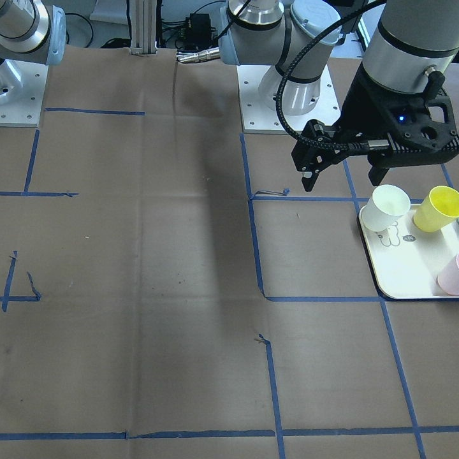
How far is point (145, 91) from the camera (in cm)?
113.7
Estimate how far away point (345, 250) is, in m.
0.934
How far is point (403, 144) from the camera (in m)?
0.404
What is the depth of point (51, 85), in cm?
112.9
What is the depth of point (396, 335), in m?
0.839
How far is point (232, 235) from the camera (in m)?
0.937
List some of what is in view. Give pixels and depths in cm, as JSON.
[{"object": "aluminium frame post", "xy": [143, 13], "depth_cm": 109.0}]
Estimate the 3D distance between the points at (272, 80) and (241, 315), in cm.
58.2
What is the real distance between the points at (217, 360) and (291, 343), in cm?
14.3
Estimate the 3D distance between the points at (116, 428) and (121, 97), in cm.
75.9
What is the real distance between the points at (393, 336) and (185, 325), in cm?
39.3
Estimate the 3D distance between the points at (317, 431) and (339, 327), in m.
0.194
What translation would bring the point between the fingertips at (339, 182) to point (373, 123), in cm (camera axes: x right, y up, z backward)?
-1.3, 4.6, 12.9
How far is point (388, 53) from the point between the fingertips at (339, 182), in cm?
20.7
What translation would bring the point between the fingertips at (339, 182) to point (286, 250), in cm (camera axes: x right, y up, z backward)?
1.5, -10.3, -33.6
